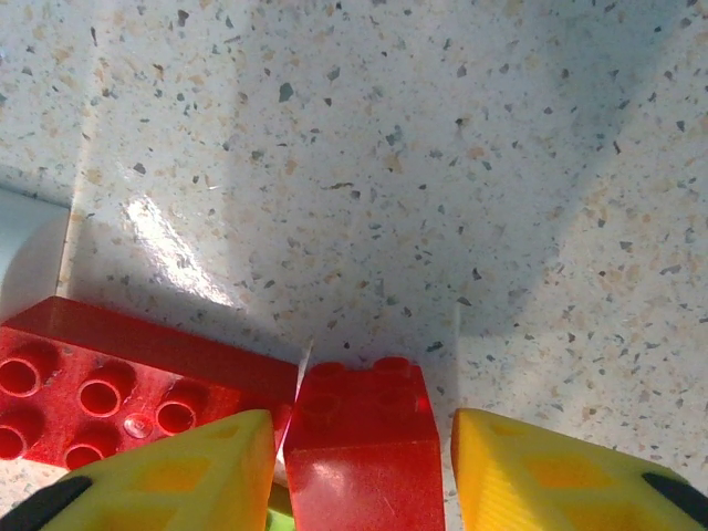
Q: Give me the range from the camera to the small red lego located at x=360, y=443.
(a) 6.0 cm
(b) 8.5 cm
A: (b) 8.5 cm
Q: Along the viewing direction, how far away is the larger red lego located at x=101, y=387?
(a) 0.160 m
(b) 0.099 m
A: (b) 0.099 m
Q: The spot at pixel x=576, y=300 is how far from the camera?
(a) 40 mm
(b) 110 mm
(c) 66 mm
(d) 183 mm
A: (b) 110 mm
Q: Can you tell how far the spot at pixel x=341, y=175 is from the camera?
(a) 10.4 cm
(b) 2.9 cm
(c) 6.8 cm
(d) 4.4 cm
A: (a) 10.4 cm
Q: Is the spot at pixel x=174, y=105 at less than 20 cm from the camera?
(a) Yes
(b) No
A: (a) Yes
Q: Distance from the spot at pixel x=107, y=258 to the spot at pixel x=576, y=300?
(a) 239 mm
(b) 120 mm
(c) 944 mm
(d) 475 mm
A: (b) 120 mm
